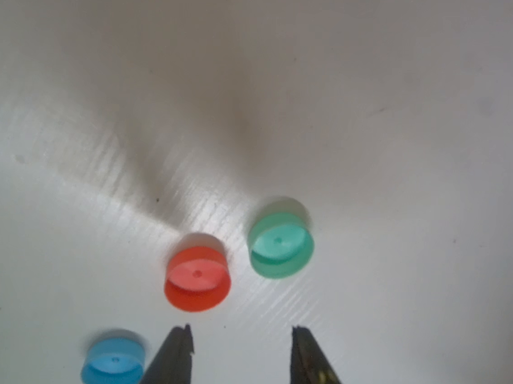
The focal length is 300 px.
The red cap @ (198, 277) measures 2.6 cm across.
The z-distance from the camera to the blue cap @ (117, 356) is 13.4 cm.
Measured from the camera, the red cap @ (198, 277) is 12.4 cm away.
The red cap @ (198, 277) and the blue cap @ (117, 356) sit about 5.4 cm from each other.
